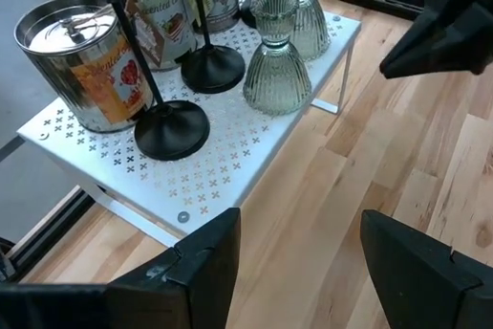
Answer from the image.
Next target the printed tin at 86,62: what gripper-frame move gets the fingertips there?
1. right by 6.1 inches / down by 2.2 inches / forward by 6.0 inches
2. right by 6.1 inches / up by 2.2 inches / forward by 6.0 inches
3. left by 6.1 inches / up by 2.2 inches / forward by 6.0 inches
4. left by 6.1 inches / down by 2.2 inches / forward by 6.0 inches
Answer: 3.
